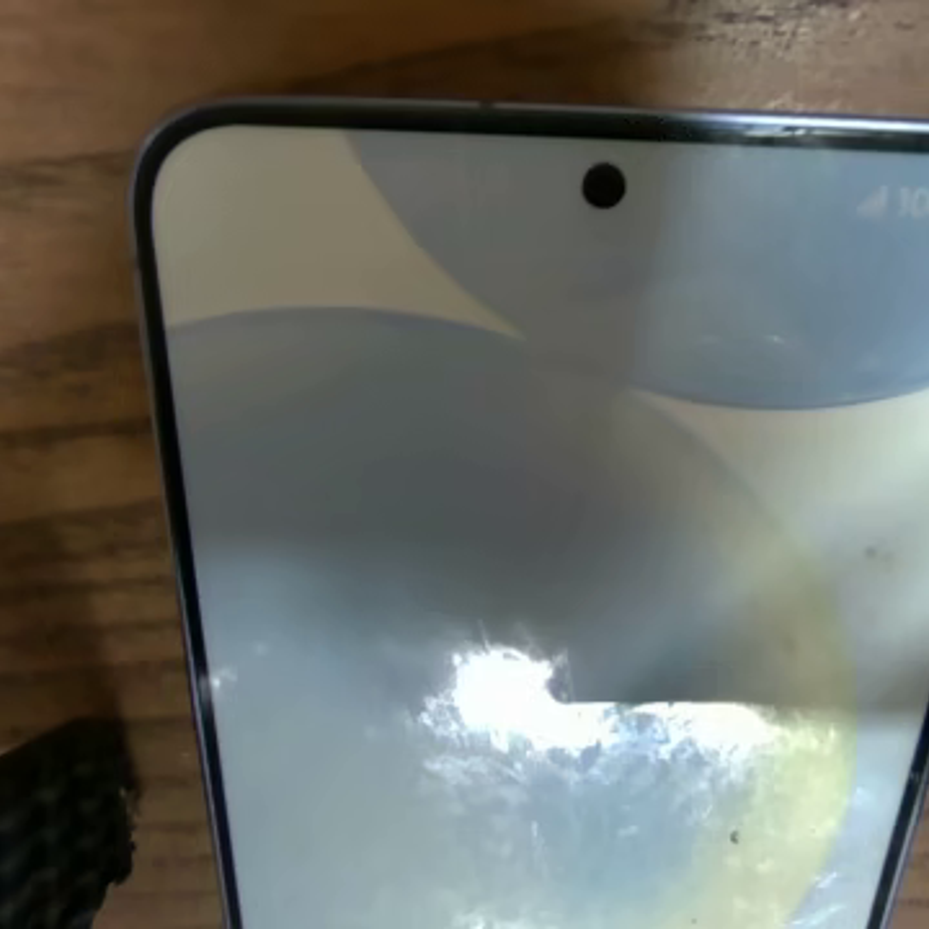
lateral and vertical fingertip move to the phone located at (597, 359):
0.007 m to the right / 0.049 m up
